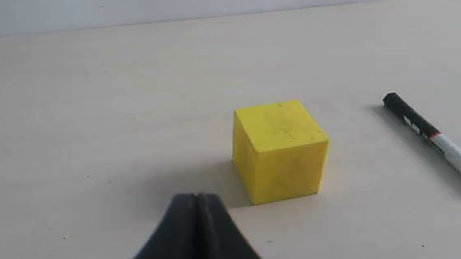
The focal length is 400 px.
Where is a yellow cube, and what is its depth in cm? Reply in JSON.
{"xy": [279, 149], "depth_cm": 31.1}
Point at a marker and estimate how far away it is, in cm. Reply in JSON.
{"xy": [425, 132], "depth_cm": 39.7}
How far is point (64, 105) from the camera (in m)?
0.476
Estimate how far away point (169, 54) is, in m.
0.573
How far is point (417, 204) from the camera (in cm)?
33.8
